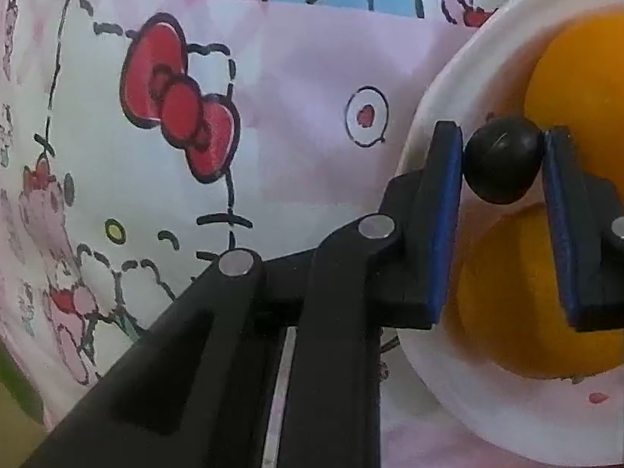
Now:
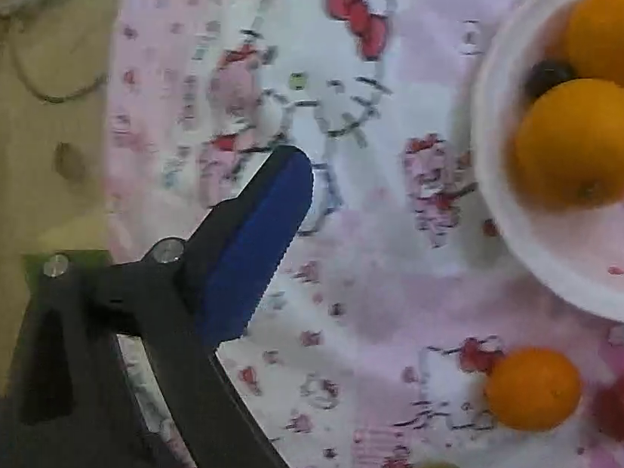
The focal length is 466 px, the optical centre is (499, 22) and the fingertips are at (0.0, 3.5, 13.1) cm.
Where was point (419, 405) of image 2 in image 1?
out of view
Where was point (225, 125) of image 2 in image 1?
[55, 275]
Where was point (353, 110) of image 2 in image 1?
[202, 270]
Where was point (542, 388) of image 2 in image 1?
out of view
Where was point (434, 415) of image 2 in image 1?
out of view
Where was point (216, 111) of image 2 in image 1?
[40, 250]
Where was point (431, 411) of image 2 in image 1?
out of view
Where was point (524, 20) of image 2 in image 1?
[461, 78]
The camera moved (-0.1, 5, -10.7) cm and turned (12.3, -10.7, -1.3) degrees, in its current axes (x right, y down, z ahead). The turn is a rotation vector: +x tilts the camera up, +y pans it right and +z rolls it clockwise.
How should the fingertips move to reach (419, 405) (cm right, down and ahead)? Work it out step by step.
Same point in image 1: out of view, so can't triangulate
Depth ~ 15.8 cm
Right of the camera ~ -3.7 cm
Down from the camera ~ 17.7 cm
Offset = (right, down, depth) - fingertips = (-3.7, 17.7, 15.8) - (0.0, 3.5, 13.1) = (-3.7, 14.2, 2.7) cm
Would closing now pinch that exact spot? no
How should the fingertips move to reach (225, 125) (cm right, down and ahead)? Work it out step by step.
Same point in image 1: (55, 275)
Lens distortion: too large to triangulate
Depth ~ 19.6 cm
Right of the camera ~ -13.4 cm
Down from the camera ~ 5.1 cm
Offset = (right, down, depth) - fingertips = (-13.4, 5.1, 19.6) - (0.0, 3.5, 13.1) = (-13.4, 1.6, 6.5) cm
Would closing now pinch that exact spot? no
